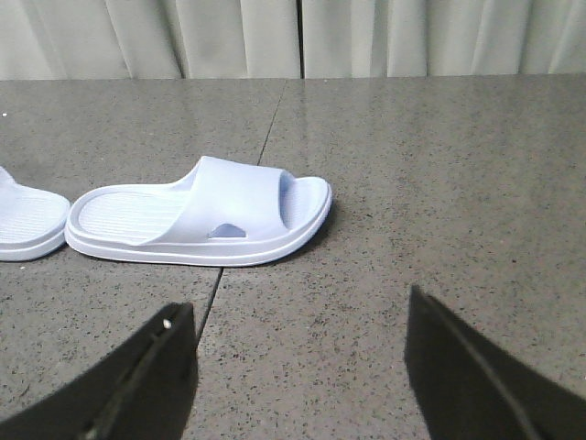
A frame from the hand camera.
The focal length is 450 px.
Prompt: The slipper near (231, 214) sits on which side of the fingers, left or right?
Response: Left!

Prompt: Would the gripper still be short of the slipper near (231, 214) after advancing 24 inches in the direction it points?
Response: No.

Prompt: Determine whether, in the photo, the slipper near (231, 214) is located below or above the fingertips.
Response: Above.

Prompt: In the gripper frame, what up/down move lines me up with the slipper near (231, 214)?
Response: Down 2.5 inches.

